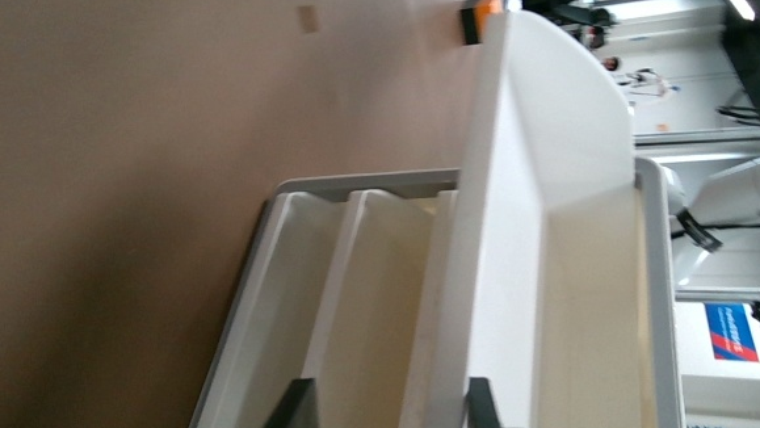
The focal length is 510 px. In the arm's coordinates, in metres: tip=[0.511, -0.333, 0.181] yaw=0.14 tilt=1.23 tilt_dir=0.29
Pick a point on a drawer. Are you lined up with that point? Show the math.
Drawer: pixel (525, 233)
Where the gripper would land if lowered straight down: (10, 365)
Error right in the picture ≈ 0.155 m
Error up in the picture ≈ 0.056 m
Picture right, in the arm's axes = (cos(yaw), sin(yaw)) = (cos(0.14), sin(0.14)) = (0.990, 0.140)
Picture up, in the arm's axes = (-sin(yaw), cos(yaw)) = (-0.140, 0.990)
Move = error right · picture right + error up · picture up = 0.155 · (0.990, 0.140) + 0.056 · (-0.140, 0.990) = (0.146, 0.077) m
Goal = tip + move = (0.511, -0.333) + (0.146, 0.077) = (0.657, -0.256) m
Distance to move = √(0.146² + 0.077²) = 0.165 m
Lined up (within 0.02 m)? 0.165 ≥ 0.02, so no
